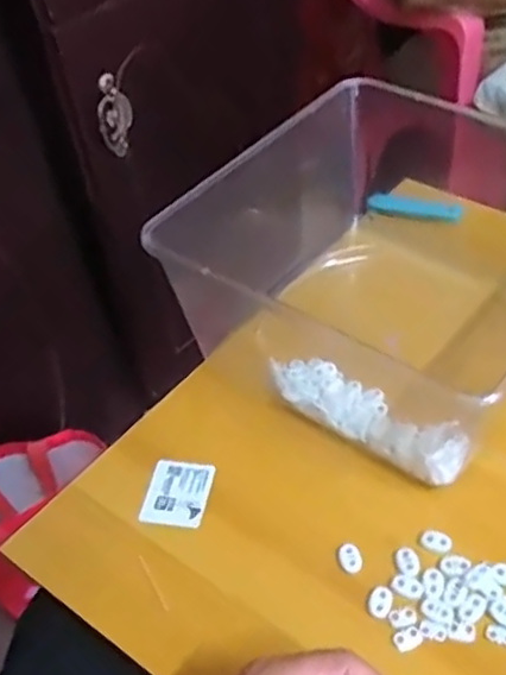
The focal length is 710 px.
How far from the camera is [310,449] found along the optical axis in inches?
23.05

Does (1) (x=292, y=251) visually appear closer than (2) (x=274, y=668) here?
No

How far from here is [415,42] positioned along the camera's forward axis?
1.229 metres

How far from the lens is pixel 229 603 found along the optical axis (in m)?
0.496

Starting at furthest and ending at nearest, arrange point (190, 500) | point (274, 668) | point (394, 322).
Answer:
point (394, 322), point (190, 500), point (274, 668)

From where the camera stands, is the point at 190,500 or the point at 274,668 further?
the point at 190,500

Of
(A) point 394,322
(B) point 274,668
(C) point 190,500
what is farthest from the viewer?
(A) point 394,322

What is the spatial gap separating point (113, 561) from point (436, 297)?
0.385 metres

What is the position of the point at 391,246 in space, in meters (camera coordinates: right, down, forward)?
(0.143, -0.090, 0.743)

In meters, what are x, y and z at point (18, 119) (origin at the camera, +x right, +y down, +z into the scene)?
(-0.247, -0.224, 0.811)

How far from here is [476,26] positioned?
113.0 centimetres

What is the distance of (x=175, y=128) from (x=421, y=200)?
1.248 feet

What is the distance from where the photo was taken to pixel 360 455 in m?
0.573

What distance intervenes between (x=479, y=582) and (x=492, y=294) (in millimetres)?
308

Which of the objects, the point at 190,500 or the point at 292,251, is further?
the point at 292,251

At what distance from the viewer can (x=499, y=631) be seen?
44.8 cm

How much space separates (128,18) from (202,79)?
173mm

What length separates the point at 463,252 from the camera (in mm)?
723

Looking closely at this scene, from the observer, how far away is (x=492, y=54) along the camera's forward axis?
3.785 ft

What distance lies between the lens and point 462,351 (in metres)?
0.646

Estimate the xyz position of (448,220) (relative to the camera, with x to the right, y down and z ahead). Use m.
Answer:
(0.205, -0.119, 0.759)

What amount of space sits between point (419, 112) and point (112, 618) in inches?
43.96

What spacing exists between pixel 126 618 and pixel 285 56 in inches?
34.97
